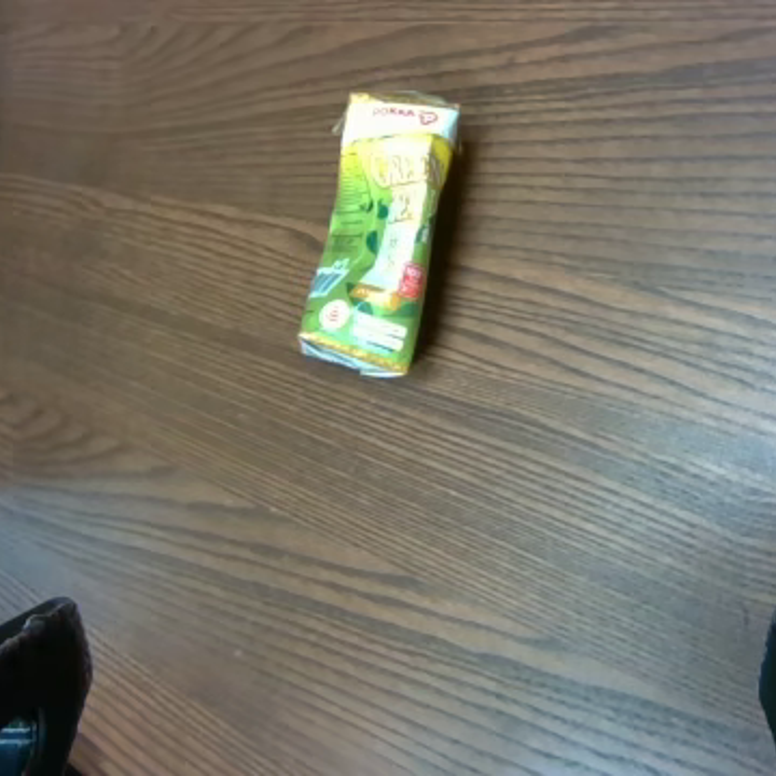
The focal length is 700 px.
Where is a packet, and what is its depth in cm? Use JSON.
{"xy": [363, 315], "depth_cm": 32.7}
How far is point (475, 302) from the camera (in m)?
0.350
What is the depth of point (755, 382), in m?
0.286
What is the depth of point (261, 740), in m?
0.378
